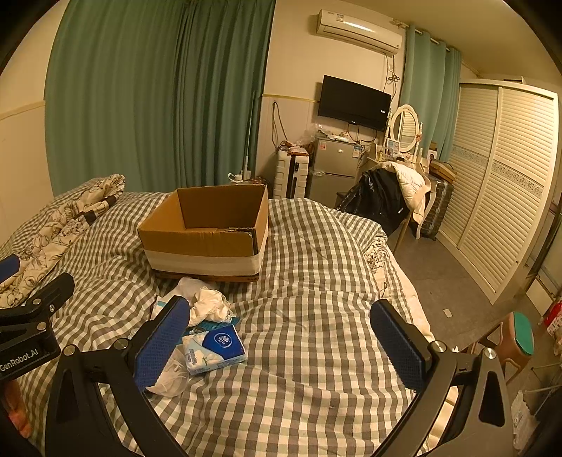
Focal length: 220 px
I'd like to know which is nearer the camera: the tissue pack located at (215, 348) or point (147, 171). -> the tissue pack located at (215, 348)
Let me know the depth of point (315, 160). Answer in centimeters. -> Roughly 177.6cm from the viewpoint.
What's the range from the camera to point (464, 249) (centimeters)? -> It's roughly 171.8cm from the lens.
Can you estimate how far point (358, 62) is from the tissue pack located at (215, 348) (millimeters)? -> 2497mm or so.
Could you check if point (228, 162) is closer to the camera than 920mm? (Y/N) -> N.
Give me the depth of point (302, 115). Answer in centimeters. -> Depth: 190.8cm.
